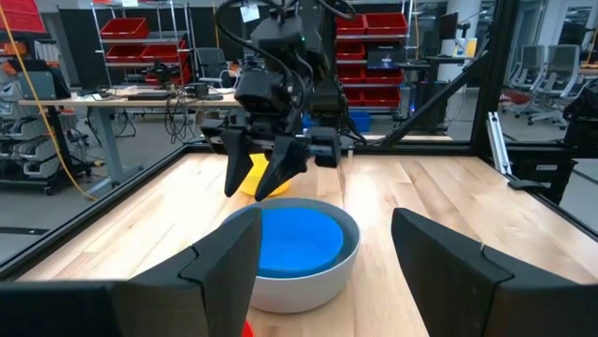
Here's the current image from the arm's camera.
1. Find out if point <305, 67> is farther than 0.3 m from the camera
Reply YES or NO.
YES.
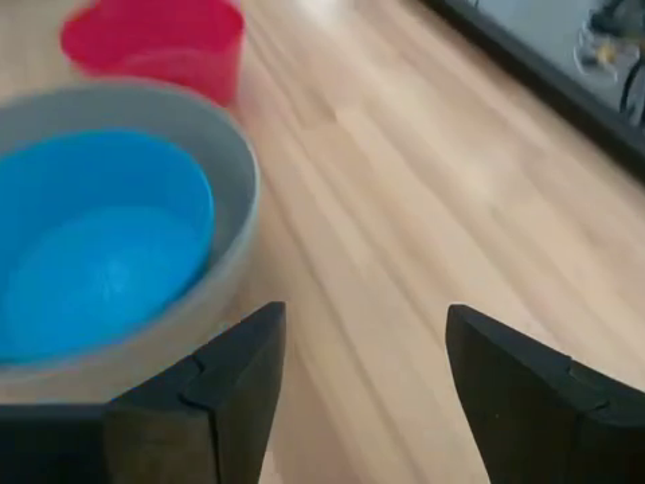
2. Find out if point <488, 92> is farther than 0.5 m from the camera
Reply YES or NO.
NO.
